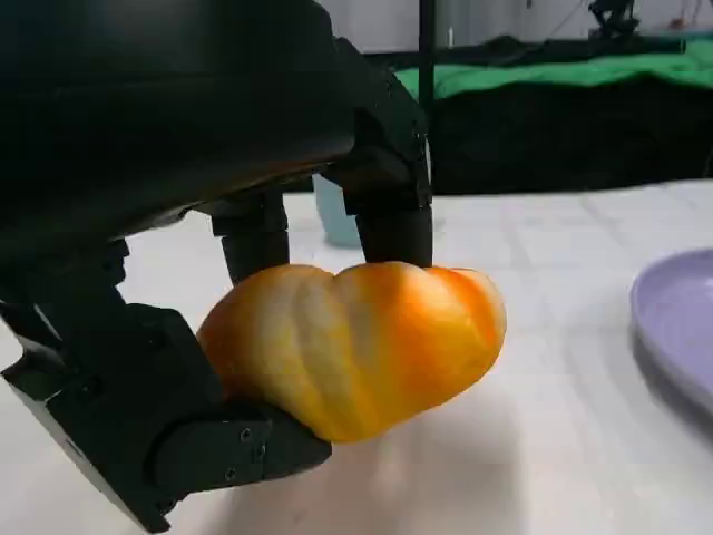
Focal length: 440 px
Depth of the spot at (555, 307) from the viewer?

about 288 millimetres

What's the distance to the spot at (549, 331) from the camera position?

about 266 millimetres

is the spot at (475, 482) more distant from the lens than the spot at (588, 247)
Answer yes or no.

no

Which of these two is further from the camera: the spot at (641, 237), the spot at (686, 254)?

the spot at (641, 237)

